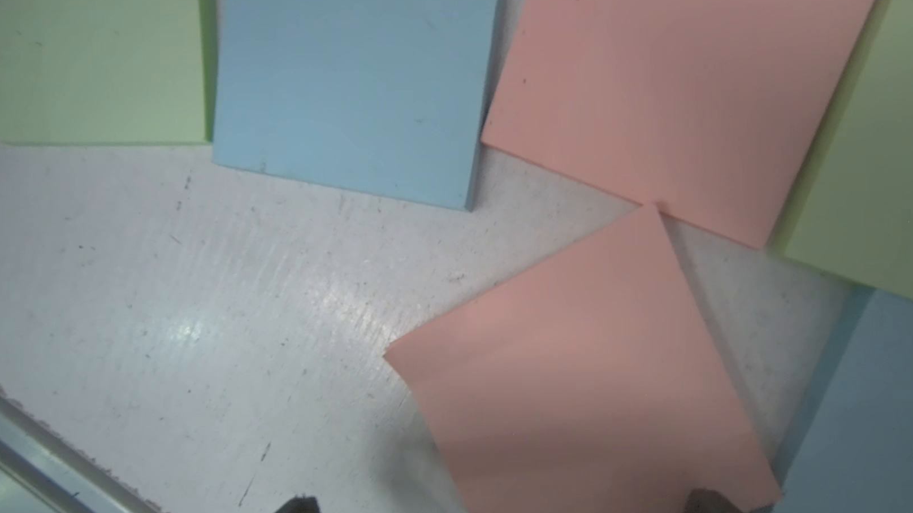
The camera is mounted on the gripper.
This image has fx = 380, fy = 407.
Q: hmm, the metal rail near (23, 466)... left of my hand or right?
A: Left
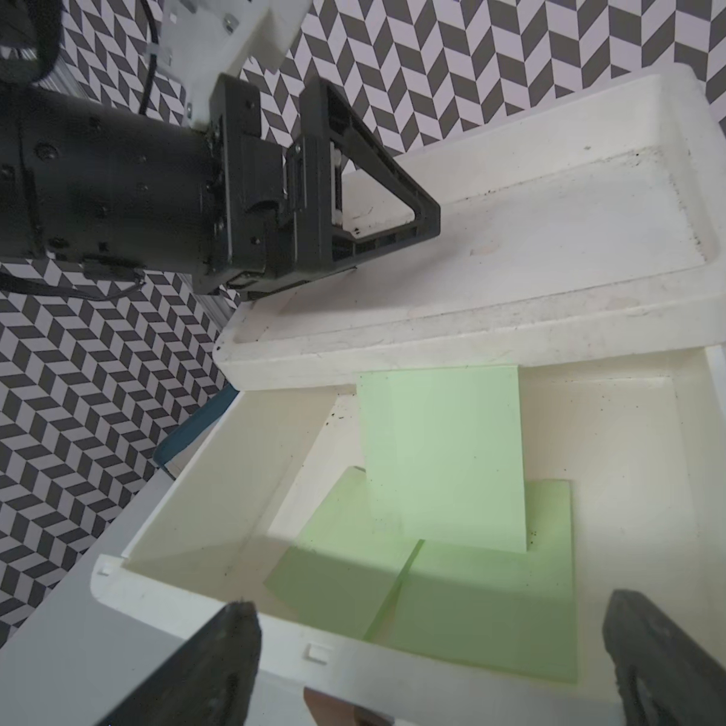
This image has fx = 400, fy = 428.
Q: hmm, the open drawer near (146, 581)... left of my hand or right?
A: Left
